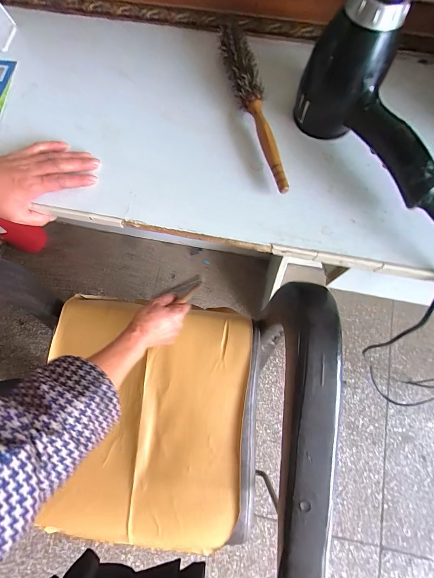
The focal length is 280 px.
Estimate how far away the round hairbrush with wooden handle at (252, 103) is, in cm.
36.4
